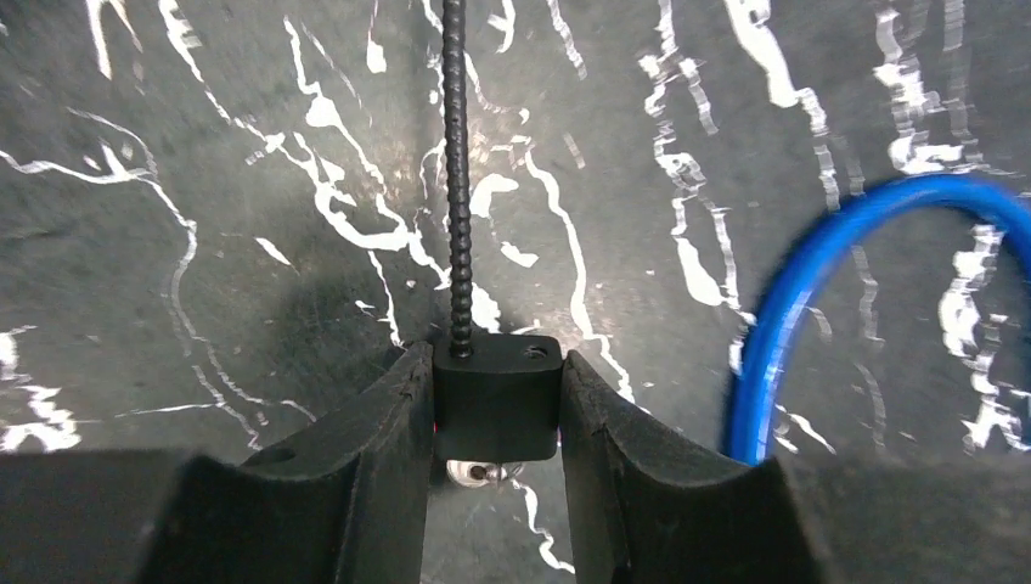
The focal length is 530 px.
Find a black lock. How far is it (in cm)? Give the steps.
Pixel: (495, 386)
Endpoints: (497, 335), (497, 462)
Size in the image = 462 - 335 = 127 px
Actual size ≈ 3.4 cm
Depth = focal length × actual size / size in the image = 530 × 3.4 / 127 = 14.2 cm
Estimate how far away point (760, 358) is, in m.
0.181
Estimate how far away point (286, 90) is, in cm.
13.8
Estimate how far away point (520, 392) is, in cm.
13.2
